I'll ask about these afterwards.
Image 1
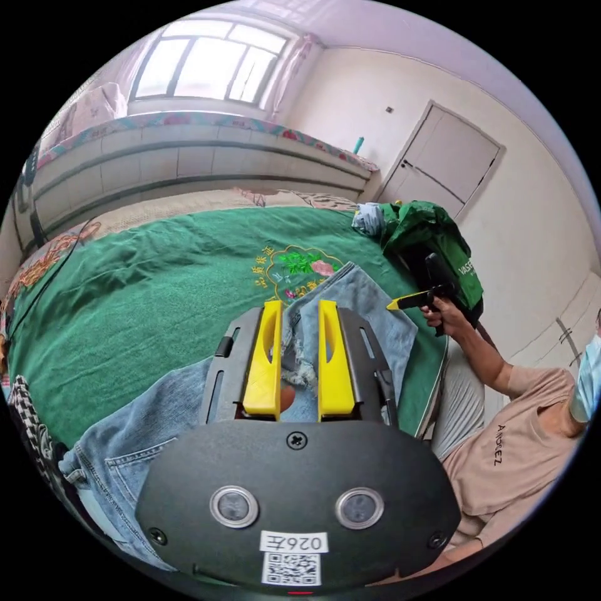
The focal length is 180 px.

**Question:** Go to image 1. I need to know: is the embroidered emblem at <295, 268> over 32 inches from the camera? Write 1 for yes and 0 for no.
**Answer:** 0

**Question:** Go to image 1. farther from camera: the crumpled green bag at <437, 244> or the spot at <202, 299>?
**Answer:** The crumpled green bag at <437, 244>.

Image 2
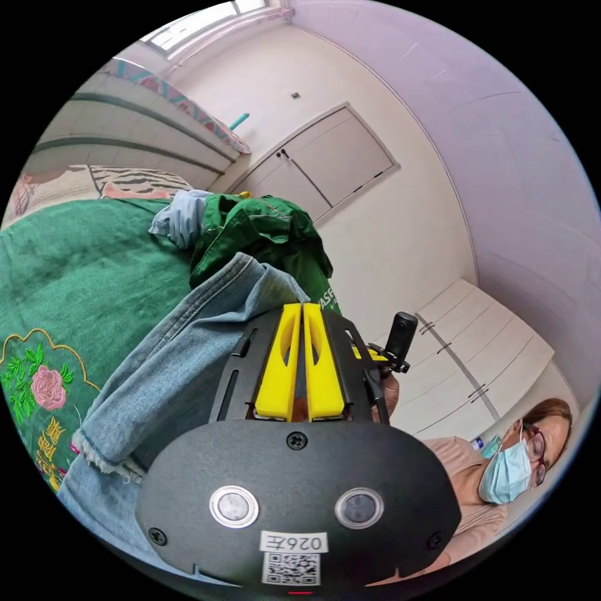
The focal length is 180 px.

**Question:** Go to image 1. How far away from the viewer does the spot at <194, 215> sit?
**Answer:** 21.3 inches.

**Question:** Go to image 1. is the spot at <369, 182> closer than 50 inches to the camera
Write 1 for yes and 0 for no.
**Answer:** 0

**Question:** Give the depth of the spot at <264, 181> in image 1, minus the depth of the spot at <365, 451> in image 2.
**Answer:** 60.8 inches.

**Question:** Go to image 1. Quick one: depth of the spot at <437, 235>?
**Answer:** 32.0 inches.

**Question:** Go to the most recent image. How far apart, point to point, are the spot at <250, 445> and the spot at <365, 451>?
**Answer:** 1.4 inches.

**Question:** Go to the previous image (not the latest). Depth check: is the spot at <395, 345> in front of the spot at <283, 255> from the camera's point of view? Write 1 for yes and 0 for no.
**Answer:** 1

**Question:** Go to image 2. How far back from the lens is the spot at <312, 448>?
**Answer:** 1.8 inches.

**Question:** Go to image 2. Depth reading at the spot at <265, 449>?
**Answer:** 1.7 inches.

